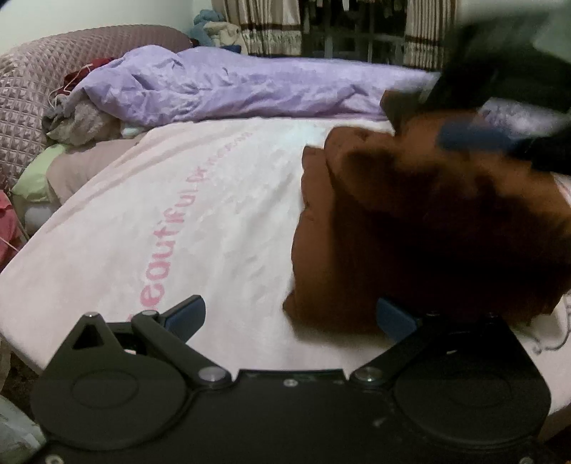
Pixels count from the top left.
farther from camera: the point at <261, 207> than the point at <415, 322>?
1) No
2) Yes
2)
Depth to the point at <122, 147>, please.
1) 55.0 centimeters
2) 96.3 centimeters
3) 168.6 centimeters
1)
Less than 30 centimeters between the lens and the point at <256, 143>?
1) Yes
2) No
2)
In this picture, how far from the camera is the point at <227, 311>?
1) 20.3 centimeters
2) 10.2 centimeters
1)
